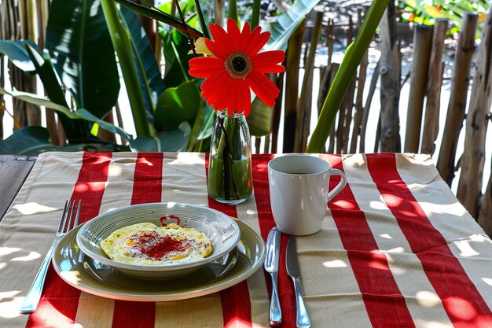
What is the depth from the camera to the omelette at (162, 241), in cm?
84.9
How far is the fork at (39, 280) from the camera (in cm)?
87.8
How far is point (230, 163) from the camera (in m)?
1.095
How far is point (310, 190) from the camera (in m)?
0.967
